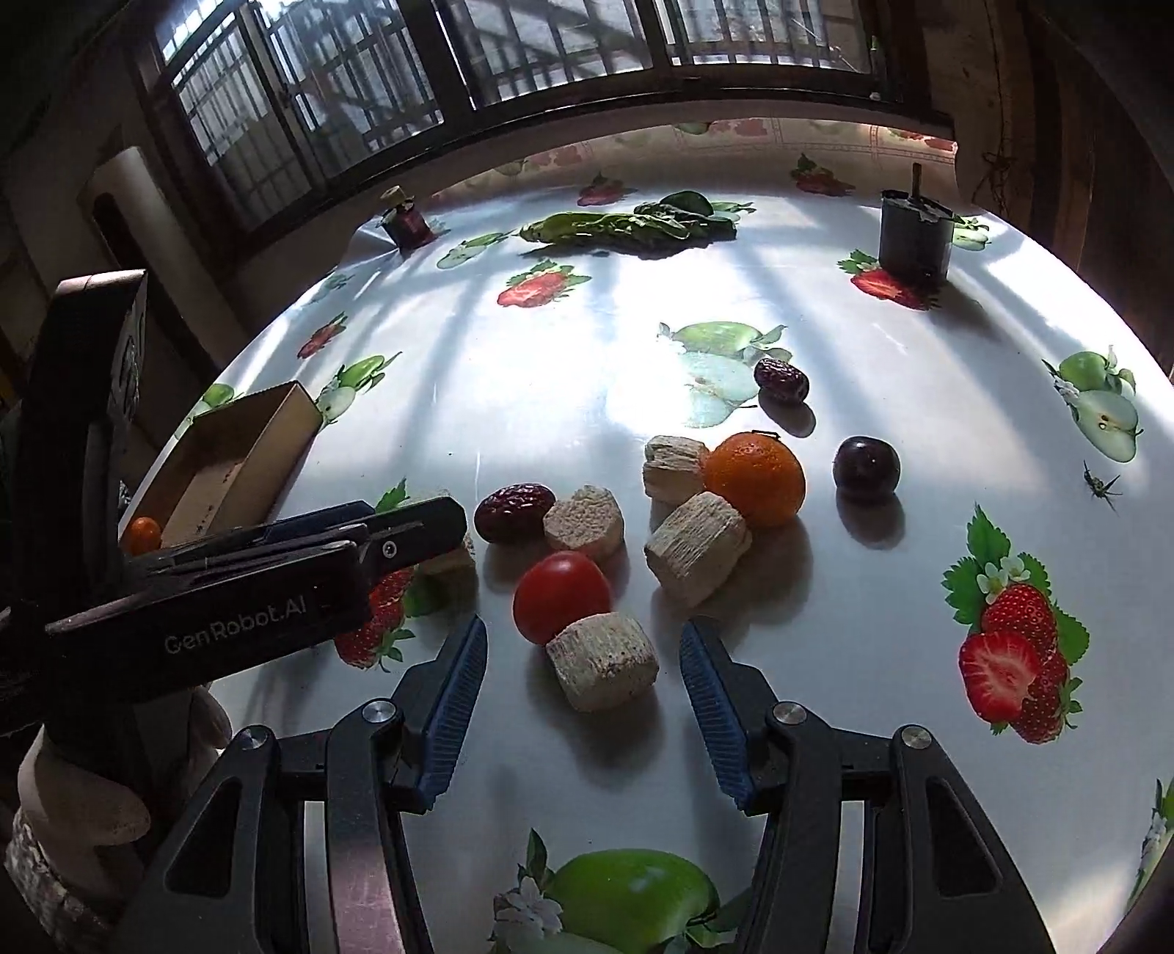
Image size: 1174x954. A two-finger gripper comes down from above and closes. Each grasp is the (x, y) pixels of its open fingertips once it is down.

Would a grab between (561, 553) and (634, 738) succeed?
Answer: Yes

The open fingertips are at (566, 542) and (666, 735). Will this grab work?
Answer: Yes

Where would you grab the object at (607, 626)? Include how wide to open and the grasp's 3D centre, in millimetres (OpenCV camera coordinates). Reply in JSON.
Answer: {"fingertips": [[567, 542], [608, 758]], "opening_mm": 77, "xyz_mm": [2, 42, 139]}

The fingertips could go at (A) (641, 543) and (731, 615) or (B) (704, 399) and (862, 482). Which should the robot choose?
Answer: A

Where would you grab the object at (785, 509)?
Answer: [[636, 451], [790, 568]]

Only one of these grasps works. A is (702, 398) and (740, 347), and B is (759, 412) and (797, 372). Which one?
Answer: B

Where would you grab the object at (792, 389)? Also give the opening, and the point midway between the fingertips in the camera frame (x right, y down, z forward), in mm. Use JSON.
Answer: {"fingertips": [[730, 376], [831, 407]], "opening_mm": 51, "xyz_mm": [91, -53, 186]}

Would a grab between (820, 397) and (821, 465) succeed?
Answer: No

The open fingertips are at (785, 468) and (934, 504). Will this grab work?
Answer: No

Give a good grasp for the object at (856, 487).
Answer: [[814, 468], [908, 484]]

